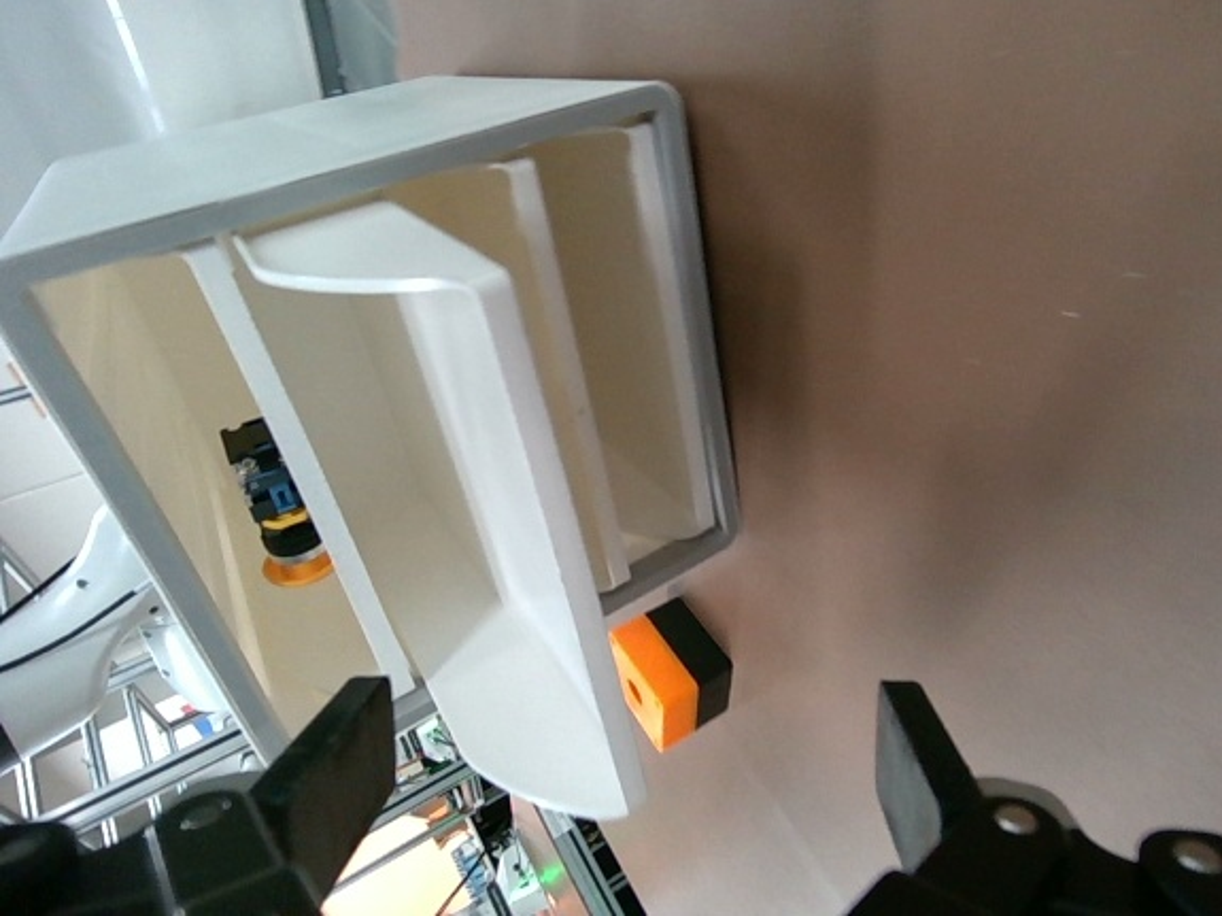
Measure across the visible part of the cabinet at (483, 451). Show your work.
True size ~ 29.8 cm
Opposite edges: (111, 504), (723, 418)
Size in pixels = sqrt((723 - 111)**2 + (504 - 418)**2) = 618 px
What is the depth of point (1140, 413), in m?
0.260
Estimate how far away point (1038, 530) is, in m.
0.314
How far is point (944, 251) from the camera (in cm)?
30.4
